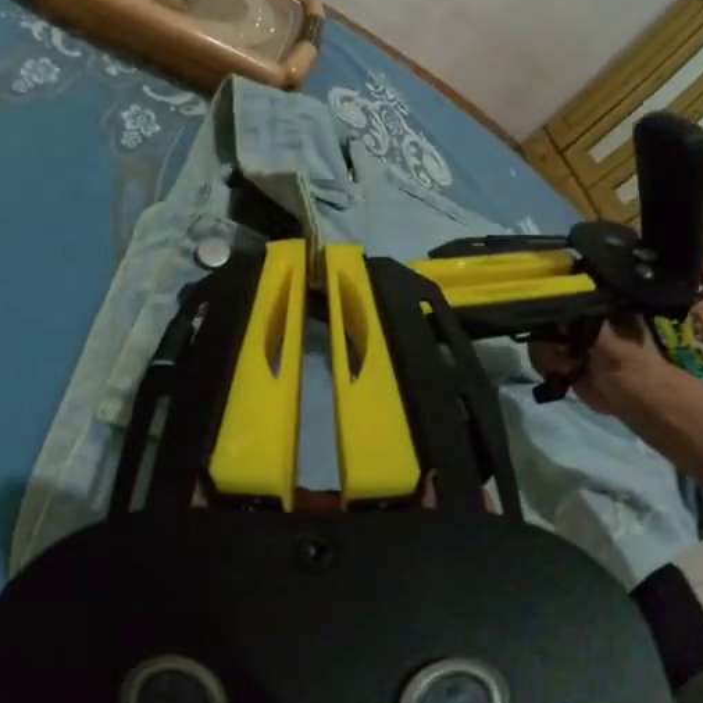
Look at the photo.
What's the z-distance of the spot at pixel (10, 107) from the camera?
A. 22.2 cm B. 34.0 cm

A.

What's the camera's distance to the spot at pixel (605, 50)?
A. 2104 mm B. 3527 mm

A.

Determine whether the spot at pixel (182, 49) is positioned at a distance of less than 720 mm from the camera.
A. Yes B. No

A.

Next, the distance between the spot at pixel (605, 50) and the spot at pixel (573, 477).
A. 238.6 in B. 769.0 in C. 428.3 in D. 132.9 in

D.

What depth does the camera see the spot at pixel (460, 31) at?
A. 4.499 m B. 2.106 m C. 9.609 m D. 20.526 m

B.

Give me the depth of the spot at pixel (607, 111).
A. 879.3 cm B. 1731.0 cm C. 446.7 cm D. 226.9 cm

D.

